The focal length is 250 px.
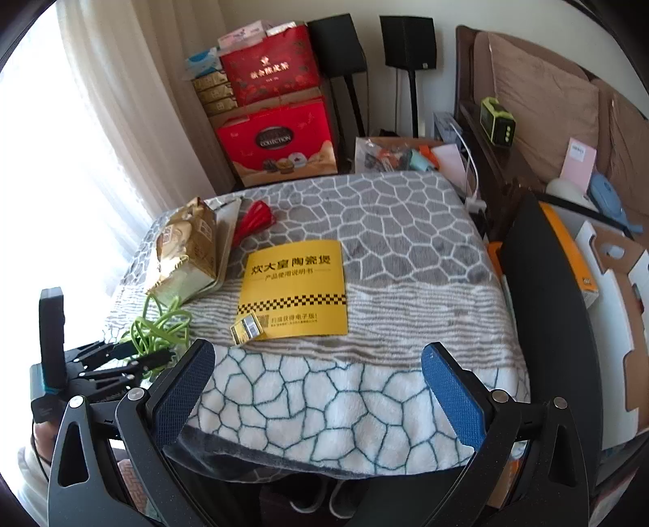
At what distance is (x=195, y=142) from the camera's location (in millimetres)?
602

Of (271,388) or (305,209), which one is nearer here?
(271,388)

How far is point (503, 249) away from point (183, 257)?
412mm

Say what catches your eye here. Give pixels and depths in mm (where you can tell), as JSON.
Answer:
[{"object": "green clock", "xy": [497, 120], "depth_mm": 374}, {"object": "booklet", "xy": [296, 292], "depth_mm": 262}, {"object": "red tassel", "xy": [255, 219], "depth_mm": 342}, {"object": "gold pack", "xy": [190, 251], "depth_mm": 260}, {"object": "black panel", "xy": [547, 324]}]

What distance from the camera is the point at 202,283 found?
0.920 feet

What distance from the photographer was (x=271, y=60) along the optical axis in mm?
517

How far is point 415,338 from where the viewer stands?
211mm

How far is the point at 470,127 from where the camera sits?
1.944 feet

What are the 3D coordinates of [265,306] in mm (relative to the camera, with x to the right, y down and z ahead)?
(-57, 39, 262)

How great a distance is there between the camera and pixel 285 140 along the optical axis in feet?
2.13

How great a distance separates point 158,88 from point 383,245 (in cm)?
65.4

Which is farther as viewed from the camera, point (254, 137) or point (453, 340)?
point (254, 137)

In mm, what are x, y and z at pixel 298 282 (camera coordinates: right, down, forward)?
(-21, 14, 269)

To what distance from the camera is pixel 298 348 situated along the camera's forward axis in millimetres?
229

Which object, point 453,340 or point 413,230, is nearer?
point 453,340

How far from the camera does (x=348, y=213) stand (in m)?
0.33

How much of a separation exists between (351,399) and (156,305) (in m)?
0.30

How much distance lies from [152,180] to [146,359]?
48.2 centimetres
